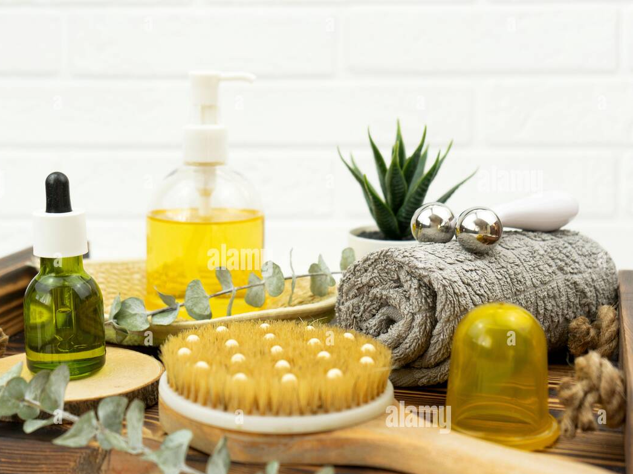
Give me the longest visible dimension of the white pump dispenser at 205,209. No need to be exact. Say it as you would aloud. sixteen centimetres
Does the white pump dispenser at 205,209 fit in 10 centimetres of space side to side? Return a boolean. true
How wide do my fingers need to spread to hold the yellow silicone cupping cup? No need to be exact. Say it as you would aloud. five centimetres
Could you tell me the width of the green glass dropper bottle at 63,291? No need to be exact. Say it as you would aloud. four centimetres
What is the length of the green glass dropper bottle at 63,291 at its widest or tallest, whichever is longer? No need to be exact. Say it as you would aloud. eleven centimetres
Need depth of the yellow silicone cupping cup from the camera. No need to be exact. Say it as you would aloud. fifty-nine centimetres
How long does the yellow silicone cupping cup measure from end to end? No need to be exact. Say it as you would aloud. seven centimetres
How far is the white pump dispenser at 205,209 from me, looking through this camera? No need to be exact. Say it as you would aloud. seventy-nine centimetres
